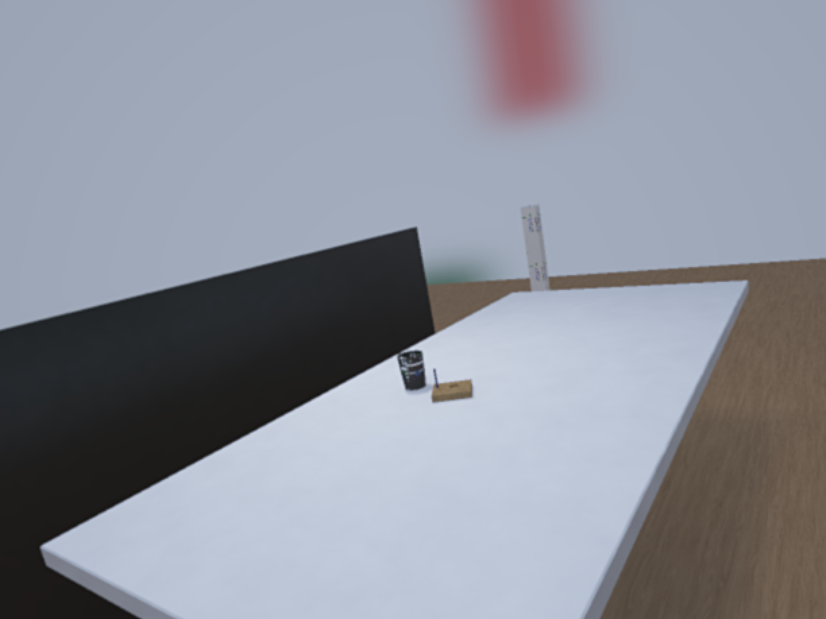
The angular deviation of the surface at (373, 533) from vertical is 90°.
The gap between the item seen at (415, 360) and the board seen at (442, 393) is 30 mm.
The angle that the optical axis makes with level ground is 11°.
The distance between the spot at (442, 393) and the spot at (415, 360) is 92 mm.
